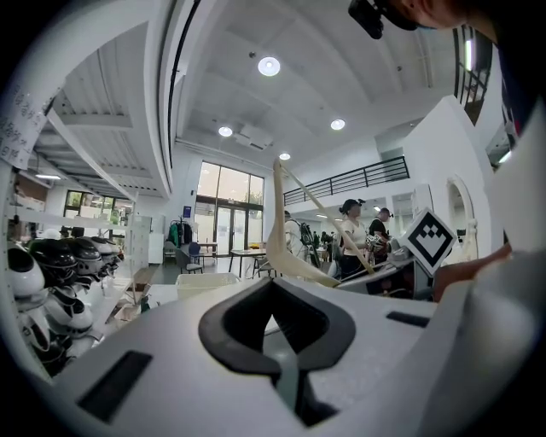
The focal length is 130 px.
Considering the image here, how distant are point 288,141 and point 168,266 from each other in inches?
287.70

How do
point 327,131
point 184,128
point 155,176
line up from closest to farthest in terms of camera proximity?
point 155,176 → point 184,128 → point 327,131

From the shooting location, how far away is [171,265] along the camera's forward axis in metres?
3.470

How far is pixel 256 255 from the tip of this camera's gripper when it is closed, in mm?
2880

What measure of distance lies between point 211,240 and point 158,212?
244.2 cm

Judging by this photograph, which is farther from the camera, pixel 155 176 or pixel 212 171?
pixel 212 171

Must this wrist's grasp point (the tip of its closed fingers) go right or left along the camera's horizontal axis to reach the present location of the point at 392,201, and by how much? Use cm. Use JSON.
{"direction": "right", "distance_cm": 424.1}

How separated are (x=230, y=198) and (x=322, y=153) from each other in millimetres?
5272

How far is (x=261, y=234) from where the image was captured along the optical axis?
6949 mm

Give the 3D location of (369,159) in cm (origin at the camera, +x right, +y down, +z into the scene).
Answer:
(404.4, -241.3, 435.5)

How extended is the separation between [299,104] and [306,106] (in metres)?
0.309

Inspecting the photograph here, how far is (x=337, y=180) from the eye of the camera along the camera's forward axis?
5323mm

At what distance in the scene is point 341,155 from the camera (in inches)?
207.76

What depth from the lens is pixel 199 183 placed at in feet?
16.988

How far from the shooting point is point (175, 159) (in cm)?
435.9

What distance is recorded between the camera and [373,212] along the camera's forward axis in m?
5.465

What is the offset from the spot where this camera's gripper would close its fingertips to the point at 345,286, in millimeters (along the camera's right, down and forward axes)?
(96, 45, 46)

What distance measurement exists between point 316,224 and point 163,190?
7168mm

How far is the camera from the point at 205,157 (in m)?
5.274

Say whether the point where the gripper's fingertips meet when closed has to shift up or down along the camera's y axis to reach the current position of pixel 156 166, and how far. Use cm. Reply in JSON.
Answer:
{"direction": "up", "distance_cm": 103.8}

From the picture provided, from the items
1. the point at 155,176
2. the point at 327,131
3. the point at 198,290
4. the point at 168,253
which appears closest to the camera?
the point at 198,290

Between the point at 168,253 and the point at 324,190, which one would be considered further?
the point at 324,190

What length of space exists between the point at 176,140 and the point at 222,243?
4913mm

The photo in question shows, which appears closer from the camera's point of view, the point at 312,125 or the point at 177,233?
the point at 177,233

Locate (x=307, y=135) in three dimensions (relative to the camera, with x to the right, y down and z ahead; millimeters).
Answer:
(1680, -3938, 5483)

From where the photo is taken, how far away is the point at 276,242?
255 millimetres

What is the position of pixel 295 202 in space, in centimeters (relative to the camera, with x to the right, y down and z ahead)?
(126.5, -79.1, 698.2)
